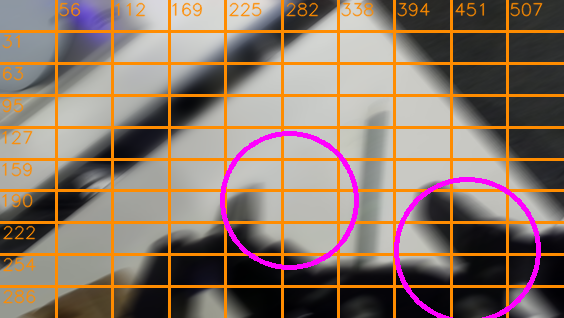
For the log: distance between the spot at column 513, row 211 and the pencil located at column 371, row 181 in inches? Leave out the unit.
5.4
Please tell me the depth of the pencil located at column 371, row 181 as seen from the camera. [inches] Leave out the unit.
12.1
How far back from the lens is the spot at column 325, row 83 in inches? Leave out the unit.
12.7
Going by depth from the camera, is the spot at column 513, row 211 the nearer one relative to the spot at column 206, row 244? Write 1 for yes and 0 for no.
0
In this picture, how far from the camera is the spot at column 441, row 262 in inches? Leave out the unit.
11.6
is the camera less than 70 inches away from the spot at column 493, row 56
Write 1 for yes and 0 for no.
1
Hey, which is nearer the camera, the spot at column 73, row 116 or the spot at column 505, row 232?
spot at column 505, row 232
